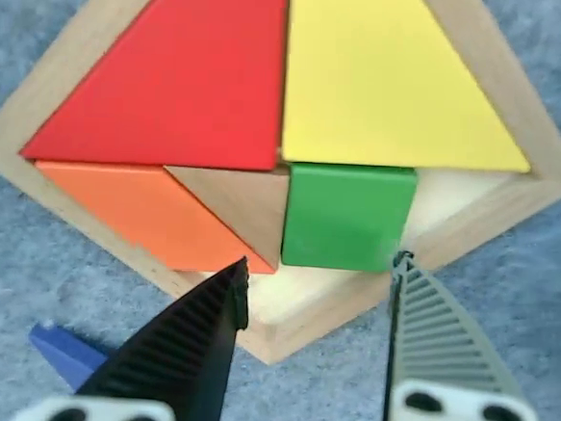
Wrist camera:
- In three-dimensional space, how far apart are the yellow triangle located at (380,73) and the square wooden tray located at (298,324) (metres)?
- about 0.092 m
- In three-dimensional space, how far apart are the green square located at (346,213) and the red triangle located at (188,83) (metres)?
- about 0.056 m
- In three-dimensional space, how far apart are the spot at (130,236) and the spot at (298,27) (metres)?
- about 0.077 m
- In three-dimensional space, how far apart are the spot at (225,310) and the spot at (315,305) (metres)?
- about 0.055 m
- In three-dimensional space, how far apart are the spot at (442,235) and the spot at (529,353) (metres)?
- about 0.080 m
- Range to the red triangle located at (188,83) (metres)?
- about 0.106 m
